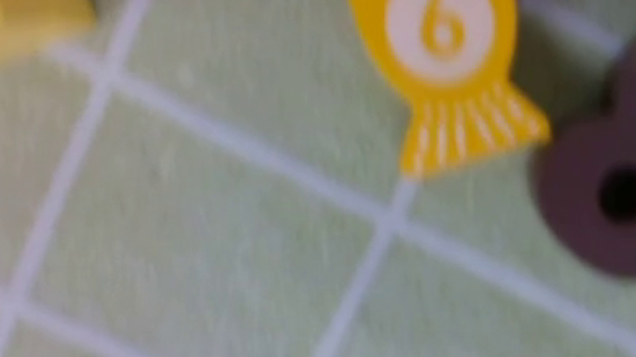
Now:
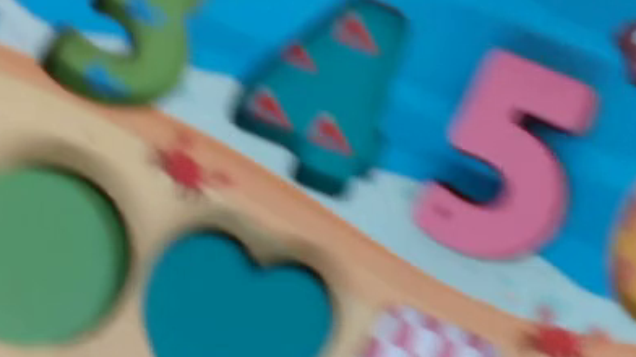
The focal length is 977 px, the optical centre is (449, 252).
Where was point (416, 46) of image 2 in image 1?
out of view
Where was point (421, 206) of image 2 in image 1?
out of view
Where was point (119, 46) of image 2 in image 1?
out of view
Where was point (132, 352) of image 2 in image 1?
out of view
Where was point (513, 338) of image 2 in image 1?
out of view
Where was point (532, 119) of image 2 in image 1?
out of view
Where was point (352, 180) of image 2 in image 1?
out of view
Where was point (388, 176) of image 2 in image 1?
out of view
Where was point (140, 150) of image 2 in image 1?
out of view
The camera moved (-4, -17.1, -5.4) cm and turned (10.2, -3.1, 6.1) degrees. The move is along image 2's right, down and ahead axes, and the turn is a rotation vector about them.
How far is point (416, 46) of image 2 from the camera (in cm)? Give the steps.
In image 1: out of view, so can't triangulate
Depth: about 19.4 cm
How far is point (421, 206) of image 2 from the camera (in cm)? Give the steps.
In image 1: out of view, so can't triangulate
Depth: about 18.9 cm
